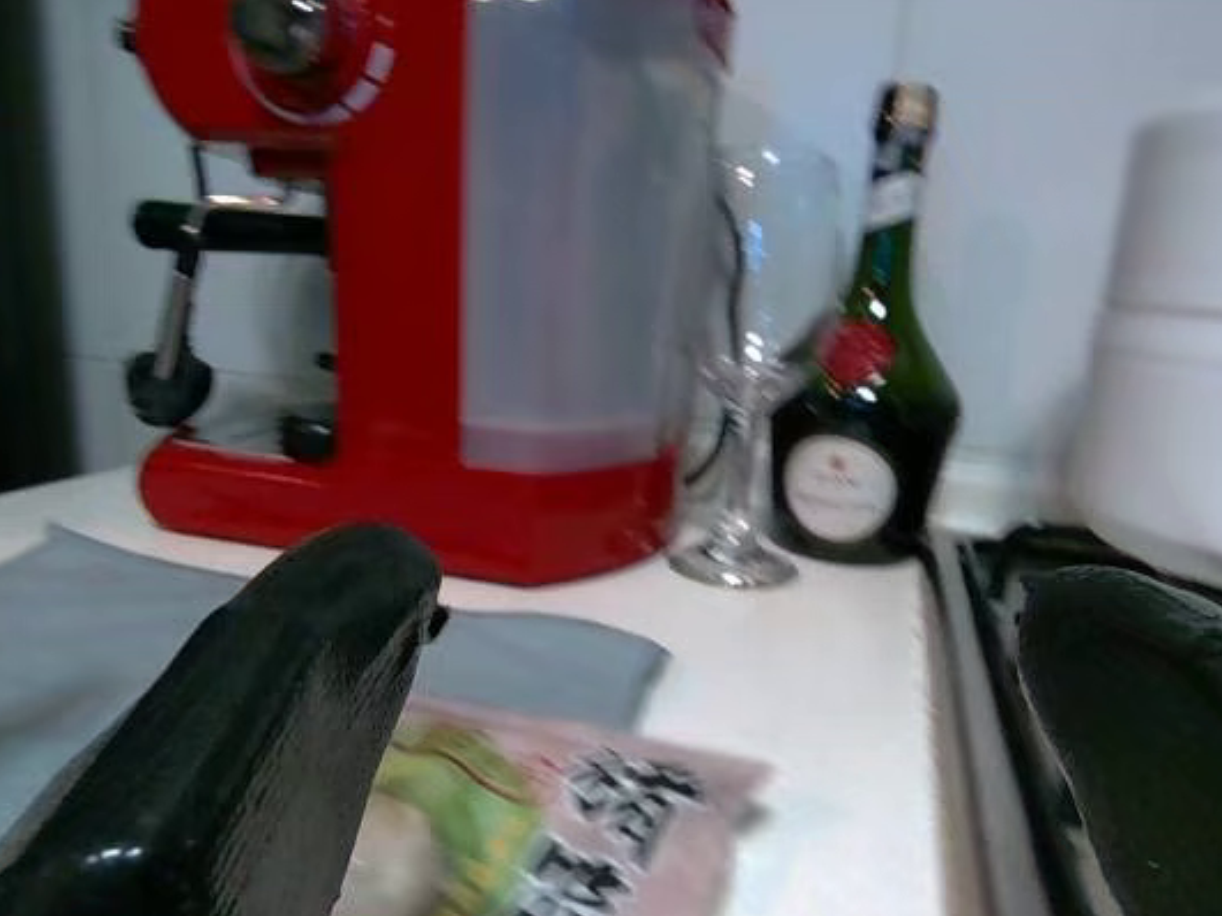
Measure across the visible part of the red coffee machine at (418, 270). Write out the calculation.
Physical size ≈ 26.6 cm
Endpoints: (176, 270), (712, 270)
Apparent size = 712 - 176 = 536 px
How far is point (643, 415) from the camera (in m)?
0.440
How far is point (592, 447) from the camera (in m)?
0.418
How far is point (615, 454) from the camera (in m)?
0.429
